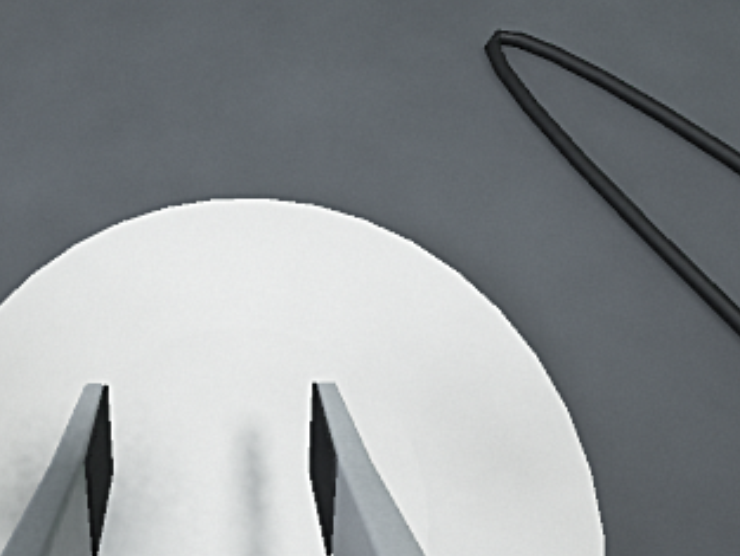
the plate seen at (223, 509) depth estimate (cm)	21.6
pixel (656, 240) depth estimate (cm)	27.2
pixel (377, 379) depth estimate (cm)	23.9
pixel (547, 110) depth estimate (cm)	30.0
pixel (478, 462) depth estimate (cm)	22.6
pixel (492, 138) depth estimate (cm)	29.2
